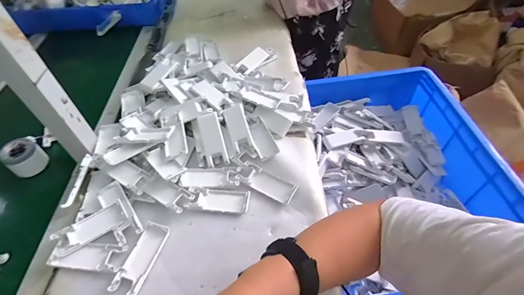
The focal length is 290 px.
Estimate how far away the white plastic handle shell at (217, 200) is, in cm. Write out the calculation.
Edge pixels: (184, 205), (248, 208)
True span ≈ 10.9 cm
Span in pixels = √((248 − 184)² + (208 − 205)²) = 64 px
Depth = focal length × true span / span in pixels = 290 × 10.9 / 64 = 49.4 cm
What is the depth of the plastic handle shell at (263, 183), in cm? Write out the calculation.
Edge pixels: (240, 171), (292, 196)
True span ≈ 10.2 cm
Span in pixels = √((292 − 240)² + (196 − 171)²) = 58 px
Depth = focal length × true span / span in pixels = 290 × 10.2 / 58 = 51.0 cm
